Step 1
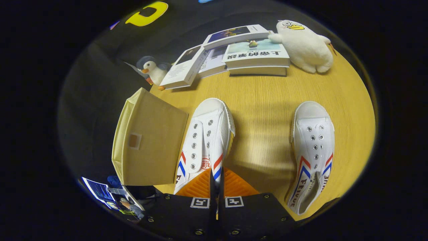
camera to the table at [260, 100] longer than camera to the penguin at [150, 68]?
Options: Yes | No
No
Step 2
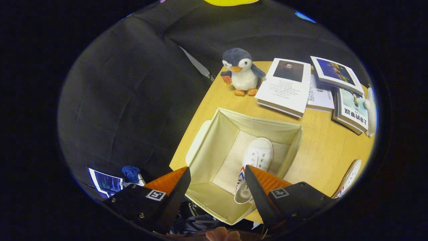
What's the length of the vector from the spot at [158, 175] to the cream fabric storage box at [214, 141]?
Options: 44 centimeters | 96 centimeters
96 centimeters
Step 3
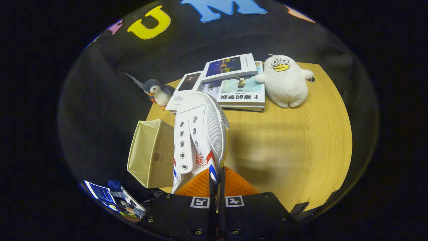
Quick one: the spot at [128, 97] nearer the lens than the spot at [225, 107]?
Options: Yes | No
No
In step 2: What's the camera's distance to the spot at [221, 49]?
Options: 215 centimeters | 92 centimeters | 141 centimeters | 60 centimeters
60 centimeters
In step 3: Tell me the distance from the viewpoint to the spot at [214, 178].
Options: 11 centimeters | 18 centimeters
11 centimeters
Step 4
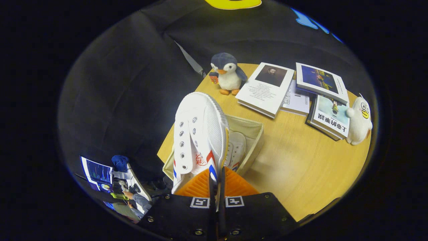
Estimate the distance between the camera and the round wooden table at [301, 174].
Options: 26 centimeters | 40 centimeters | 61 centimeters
26 centimeters
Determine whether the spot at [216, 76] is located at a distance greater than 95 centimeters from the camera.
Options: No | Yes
No
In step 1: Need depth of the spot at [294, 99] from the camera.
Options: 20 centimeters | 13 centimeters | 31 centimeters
20 centimeters
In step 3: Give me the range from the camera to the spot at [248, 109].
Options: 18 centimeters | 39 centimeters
39 centimeters
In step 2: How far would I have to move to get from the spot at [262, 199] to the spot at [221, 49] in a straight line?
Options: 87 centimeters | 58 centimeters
87 centimeters
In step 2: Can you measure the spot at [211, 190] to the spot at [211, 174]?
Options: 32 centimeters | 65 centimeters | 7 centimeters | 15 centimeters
7 centimeters
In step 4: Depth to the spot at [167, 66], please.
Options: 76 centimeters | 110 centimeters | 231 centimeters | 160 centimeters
76 centimeters
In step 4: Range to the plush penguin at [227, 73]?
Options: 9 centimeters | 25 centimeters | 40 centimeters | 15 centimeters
40 centimeters
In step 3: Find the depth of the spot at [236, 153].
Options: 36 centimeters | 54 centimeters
36 centimeters
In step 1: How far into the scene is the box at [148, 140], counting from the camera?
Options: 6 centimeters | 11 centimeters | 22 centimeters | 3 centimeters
22 centimeters
